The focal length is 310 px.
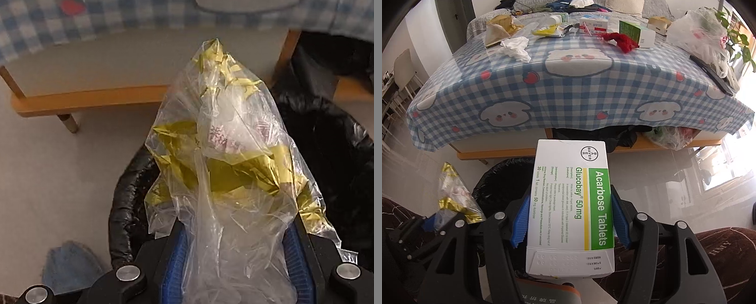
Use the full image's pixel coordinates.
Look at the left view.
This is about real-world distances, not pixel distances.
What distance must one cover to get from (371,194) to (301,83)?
7.13 inches

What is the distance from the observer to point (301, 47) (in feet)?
1.22

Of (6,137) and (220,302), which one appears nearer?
(220,302)

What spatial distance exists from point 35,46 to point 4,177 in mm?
384

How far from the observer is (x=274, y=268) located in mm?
99

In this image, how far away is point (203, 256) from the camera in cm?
10.3

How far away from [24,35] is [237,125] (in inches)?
10.28

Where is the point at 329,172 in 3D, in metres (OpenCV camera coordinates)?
(0.159, 0.024, 0.325)

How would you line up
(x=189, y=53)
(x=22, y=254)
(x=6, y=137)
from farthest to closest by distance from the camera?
1. (x=6, y=137)
2. (x=22, y=254)
3. (x=189, y=53)

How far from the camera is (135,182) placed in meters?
0.27

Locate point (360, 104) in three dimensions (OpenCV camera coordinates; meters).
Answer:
(0.372, -0.102, 0.589)

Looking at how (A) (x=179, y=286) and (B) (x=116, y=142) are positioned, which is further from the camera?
(B) (x=116, y=142)

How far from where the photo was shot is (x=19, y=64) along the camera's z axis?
35.7 centimetres

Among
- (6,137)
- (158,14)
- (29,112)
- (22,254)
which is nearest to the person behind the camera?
(158,14)

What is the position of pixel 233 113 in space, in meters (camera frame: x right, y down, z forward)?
(0.017, -0.014, 0.112)

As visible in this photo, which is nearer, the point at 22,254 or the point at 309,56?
the point at 309,56

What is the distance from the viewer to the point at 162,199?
0.381 feet

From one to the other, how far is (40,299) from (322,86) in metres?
0.42

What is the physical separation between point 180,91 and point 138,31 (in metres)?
0.23

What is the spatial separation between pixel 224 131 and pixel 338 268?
0.194 ft

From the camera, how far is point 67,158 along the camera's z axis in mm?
566

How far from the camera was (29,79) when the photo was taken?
389 mm

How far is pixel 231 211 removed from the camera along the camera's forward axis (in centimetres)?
10.4
